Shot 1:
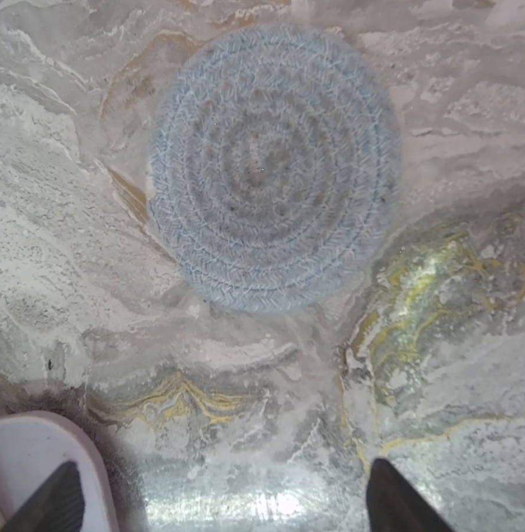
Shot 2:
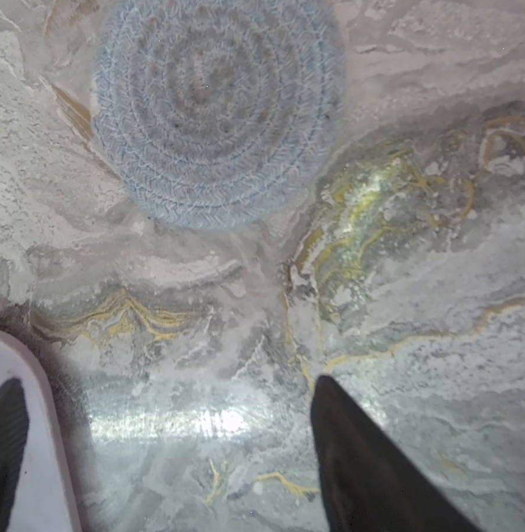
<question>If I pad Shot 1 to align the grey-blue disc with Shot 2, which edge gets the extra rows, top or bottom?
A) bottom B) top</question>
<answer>A</answer>
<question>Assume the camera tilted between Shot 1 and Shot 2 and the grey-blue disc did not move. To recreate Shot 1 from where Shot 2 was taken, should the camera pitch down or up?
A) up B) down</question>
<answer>A</answer>
